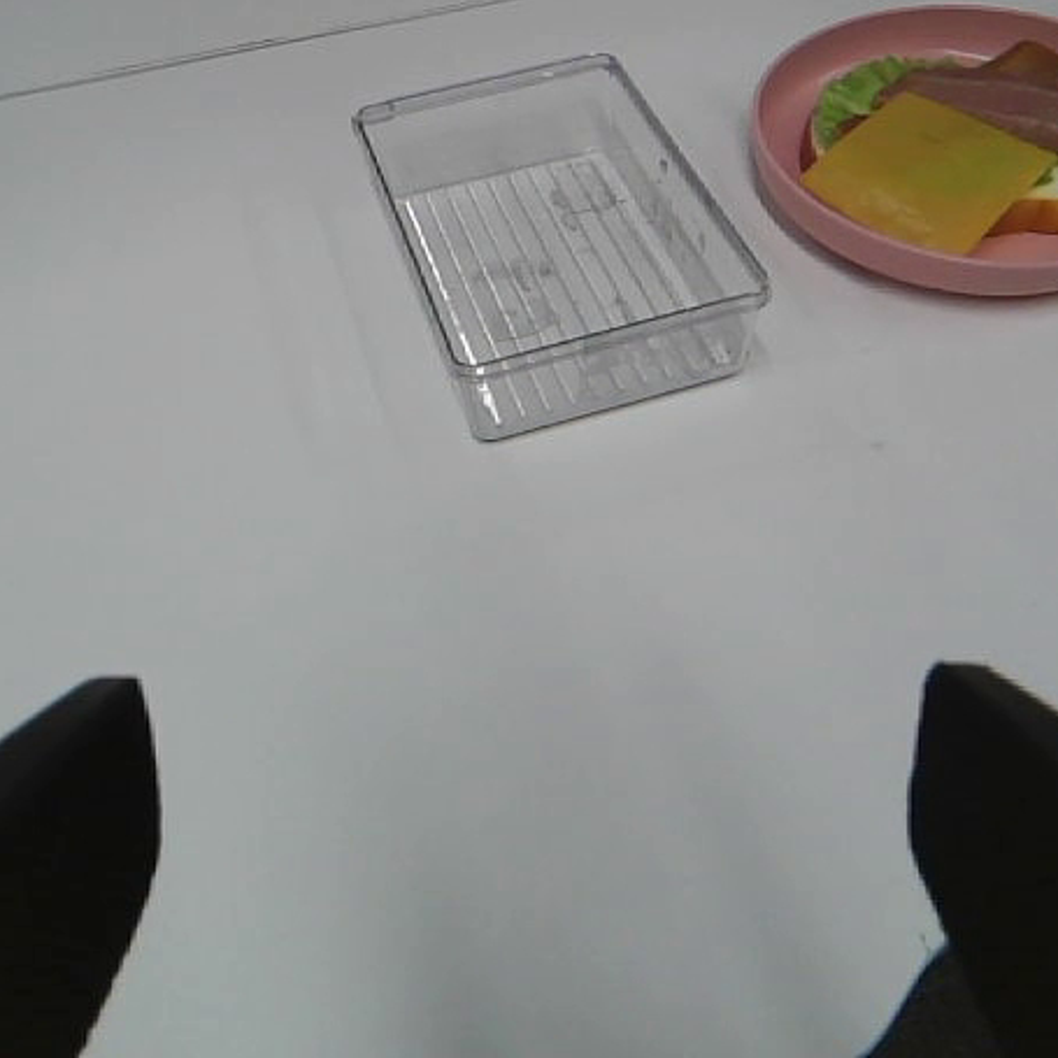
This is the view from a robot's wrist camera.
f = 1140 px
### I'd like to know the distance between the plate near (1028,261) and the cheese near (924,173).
6.8cm.

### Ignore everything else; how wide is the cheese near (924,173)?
8.2cm.

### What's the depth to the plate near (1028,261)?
49.5cm.

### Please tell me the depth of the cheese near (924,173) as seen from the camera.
53.3cm.

